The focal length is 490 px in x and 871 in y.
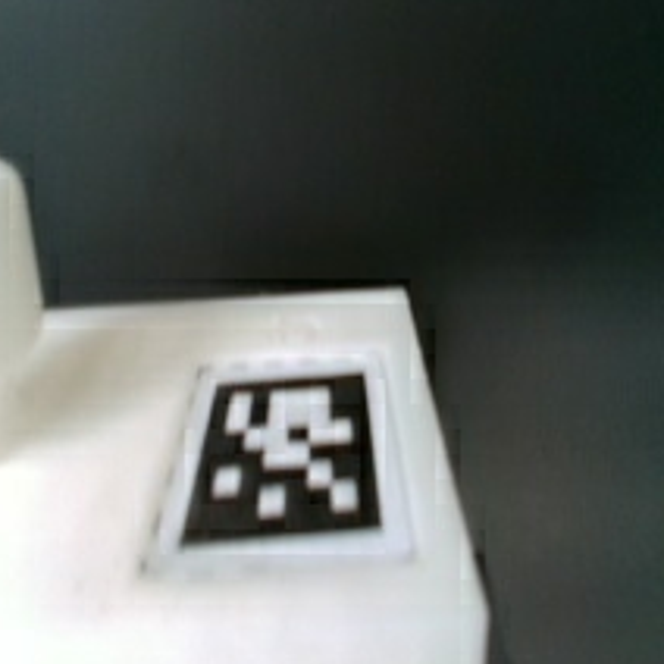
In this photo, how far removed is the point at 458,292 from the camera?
0.312 ft

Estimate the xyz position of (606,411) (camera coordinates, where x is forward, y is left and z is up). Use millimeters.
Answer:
(99, -55, -9)

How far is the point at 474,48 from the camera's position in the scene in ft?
0.285

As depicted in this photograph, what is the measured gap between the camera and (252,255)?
0.312ft

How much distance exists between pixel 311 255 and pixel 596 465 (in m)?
0.063

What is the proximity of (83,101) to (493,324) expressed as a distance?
0.080 meters

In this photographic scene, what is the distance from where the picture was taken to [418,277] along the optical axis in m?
0.095

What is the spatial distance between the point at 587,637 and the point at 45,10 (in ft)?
0.423

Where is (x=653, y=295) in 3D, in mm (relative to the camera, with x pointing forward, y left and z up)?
(94, -61, 4)

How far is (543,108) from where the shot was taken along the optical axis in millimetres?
88

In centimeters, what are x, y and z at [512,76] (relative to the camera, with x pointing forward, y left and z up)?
(8.7, -3.2, 2.6)

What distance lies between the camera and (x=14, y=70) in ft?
0.296

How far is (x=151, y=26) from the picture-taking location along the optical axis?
0.288 ft

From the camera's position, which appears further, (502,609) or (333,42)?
(502,609)

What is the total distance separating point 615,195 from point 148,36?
0.282ft

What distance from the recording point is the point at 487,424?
100 millimetres

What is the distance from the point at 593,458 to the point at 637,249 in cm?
2.5

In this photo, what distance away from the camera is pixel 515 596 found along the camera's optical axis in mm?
107
